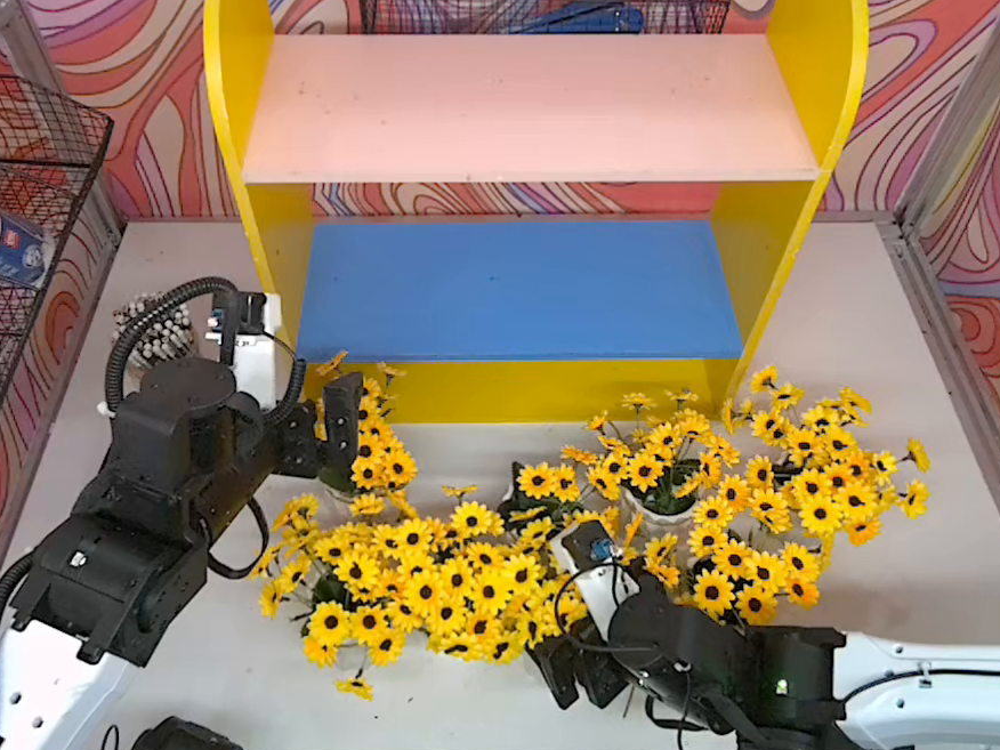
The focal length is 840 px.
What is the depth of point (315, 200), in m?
1.240
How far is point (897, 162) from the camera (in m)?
1.199
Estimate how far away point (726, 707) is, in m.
0.588
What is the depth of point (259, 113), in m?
0.754
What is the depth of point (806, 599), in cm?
75.1
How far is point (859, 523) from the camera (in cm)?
78.8
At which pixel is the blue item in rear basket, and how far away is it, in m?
(607, 13), 0.878 m
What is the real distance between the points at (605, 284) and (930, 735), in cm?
54.0
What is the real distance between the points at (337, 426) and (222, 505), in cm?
9.8
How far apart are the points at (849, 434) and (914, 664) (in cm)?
34.5
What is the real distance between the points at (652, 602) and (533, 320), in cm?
38.1
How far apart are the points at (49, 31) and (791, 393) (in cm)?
95.6
